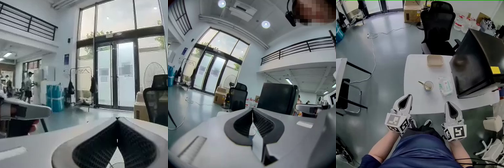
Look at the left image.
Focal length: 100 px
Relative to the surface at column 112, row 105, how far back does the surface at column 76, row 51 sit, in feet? 2.8
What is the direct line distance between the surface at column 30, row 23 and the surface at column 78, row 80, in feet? 10.1
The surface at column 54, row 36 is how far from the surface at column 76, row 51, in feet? 5.2
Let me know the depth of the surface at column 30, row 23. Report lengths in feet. 12.8
